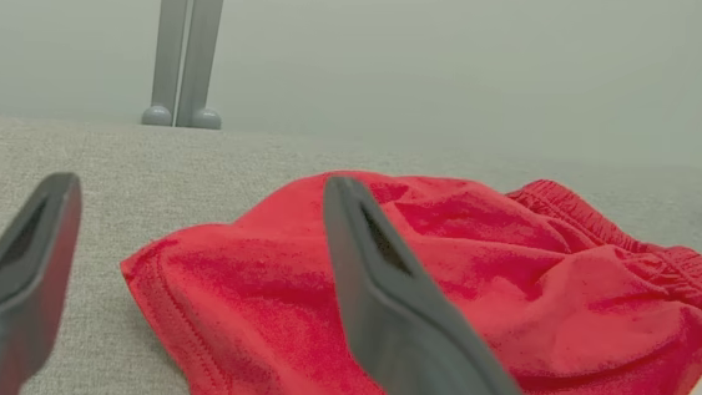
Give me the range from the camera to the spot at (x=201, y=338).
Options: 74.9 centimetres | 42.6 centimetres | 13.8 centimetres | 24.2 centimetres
24.2 centimetres
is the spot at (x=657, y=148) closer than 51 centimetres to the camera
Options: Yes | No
No
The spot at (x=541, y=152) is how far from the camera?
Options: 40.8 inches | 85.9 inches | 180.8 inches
40.8 inches
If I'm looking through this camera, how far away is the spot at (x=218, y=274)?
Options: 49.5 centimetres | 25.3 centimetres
25.3 centimetres
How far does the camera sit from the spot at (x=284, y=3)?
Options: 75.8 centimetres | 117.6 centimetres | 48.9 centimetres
75.8 centimetres
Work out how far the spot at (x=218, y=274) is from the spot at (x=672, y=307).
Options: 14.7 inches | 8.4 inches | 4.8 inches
8.4 inches
